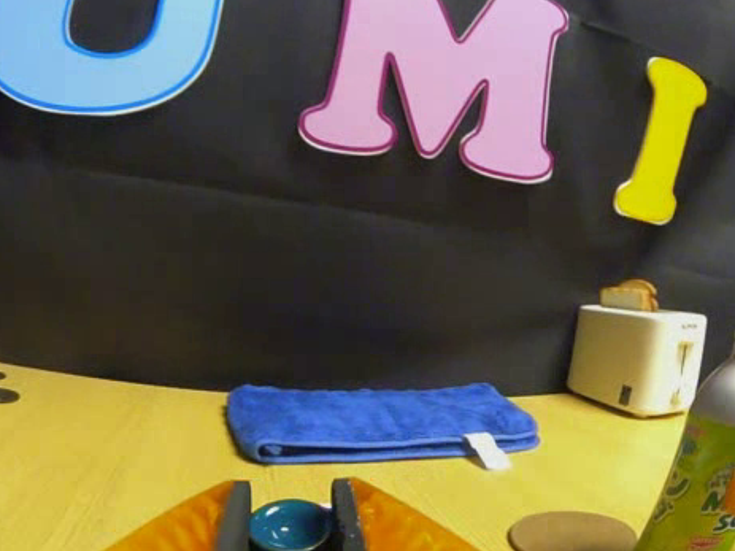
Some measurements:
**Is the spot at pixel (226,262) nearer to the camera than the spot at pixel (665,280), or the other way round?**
Closer: the spot at pixel (226,262)

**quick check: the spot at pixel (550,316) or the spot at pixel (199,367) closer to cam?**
Looks like the spot at pixel (199,367).

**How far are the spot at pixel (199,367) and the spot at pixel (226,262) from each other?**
My estimate is 6.0 in.

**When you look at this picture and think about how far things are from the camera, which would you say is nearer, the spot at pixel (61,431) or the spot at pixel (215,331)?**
It looks like the spot at pixel (61,431) is nearer.

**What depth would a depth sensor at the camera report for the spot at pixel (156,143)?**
Close to 20.0 in.

